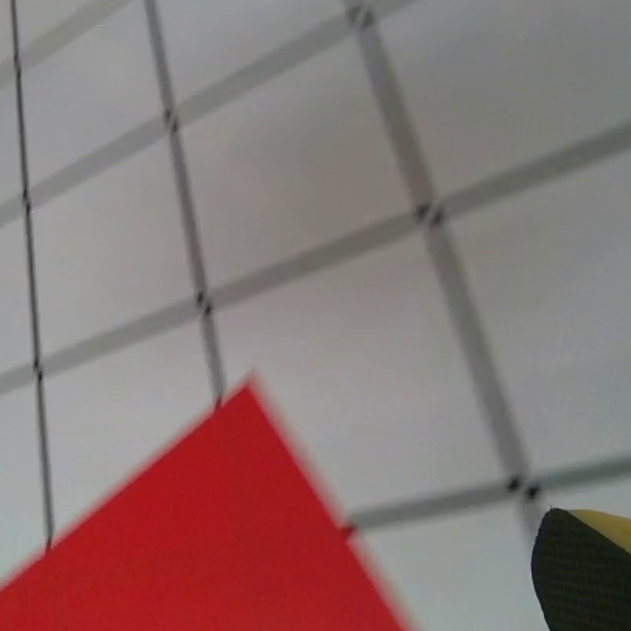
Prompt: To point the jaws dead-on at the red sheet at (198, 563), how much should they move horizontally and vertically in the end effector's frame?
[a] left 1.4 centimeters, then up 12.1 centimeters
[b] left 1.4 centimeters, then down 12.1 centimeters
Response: [b] left 1.4 centimeters, then down 12.1 centimeters

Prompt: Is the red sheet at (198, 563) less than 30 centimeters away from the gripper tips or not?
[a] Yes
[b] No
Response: [a] Yes

